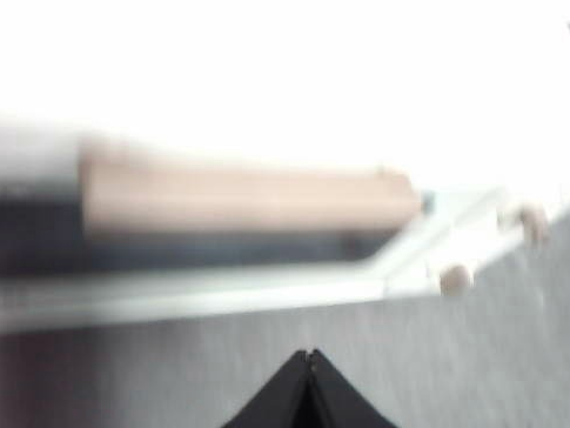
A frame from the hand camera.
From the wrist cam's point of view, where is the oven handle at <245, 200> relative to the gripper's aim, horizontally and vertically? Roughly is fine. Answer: 1 inch to the left, then 1 inch up
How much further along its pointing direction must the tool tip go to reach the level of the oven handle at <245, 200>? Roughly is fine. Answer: 4 inches
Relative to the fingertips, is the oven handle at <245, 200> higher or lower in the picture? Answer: higher
